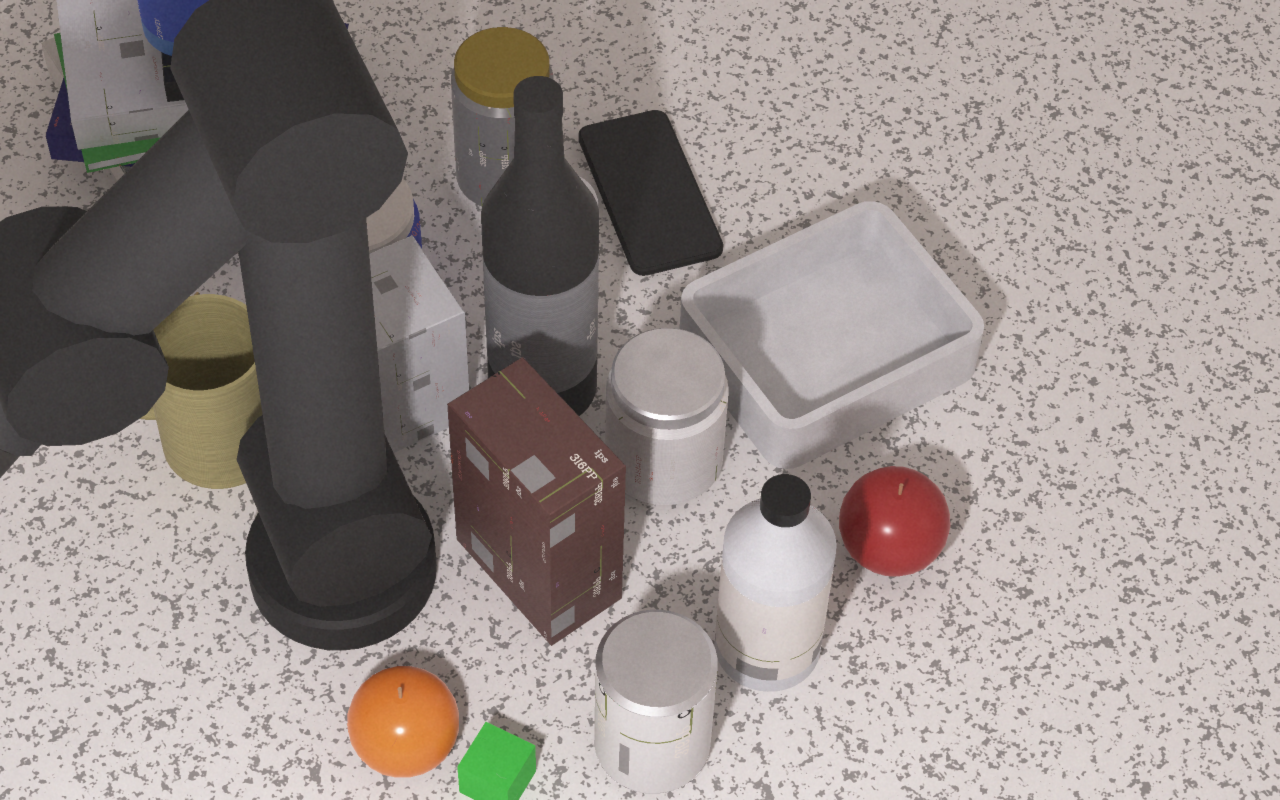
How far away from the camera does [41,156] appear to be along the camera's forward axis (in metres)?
1.919

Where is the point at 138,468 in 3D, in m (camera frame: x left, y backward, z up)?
(0.342, -1.762, -0.047)

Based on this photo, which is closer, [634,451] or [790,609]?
[790,609]

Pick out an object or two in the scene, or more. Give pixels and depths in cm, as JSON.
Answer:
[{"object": "can", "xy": [654, 700], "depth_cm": 154.3}, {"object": "cube", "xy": [496, 765], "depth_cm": 159.8}]

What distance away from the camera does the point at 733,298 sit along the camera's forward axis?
1.835 metres

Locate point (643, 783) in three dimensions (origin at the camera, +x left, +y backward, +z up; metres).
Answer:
(-0.002, -1.614, -0.239)

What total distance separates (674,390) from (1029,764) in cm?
33.0

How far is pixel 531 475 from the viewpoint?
1.574 meters

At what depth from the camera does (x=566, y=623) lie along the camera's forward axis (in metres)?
1.679

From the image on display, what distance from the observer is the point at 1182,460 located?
178.4 cm

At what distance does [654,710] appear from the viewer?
154.0cm

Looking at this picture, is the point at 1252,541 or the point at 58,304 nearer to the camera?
the point at 58,304

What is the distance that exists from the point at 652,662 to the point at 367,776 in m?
0.210

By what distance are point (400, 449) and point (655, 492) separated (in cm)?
18.1

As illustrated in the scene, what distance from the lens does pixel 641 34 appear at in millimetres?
2004

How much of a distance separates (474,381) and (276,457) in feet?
0.884

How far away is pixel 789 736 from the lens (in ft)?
5.427

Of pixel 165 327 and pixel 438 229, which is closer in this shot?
pixel 165 327
